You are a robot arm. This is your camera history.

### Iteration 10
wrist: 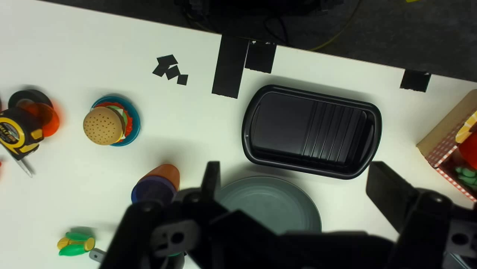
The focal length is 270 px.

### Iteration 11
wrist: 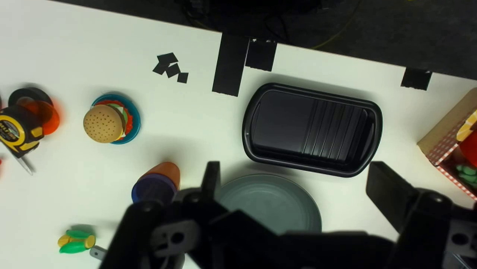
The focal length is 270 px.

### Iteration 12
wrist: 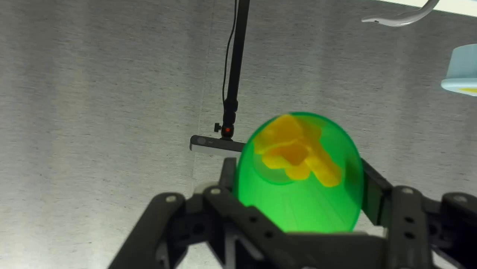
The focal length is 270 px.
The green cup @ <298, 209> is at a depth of 15.6 centimeters.
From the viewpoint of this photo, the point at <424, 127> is 104.0 centimeters away.
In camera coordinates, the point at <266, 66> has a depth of 104.4 centimeters.
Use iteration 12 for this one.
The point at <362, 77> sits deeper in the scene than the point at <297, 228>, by 87.7 centimeters.
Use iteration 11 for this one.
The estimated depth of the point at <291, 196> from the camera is 56.5 centimeters.
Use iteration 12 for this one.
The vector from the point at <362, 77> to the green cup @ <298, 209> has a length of 100.9 centimeters.
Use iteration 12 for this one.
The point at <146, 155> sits 112.1 centimeters from the camera.
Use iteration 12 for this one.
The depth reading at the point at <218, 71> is 107.9 centimeters.
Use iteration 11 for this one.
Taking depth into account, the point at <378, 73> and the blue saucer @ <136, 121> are 46.0 centimeters apart.
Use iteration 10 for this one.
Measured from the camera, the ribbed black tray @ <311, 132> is 53.1 centimeters away.
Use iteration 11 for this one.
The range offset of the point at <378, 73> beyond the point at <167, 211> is 38.6 centimeters.
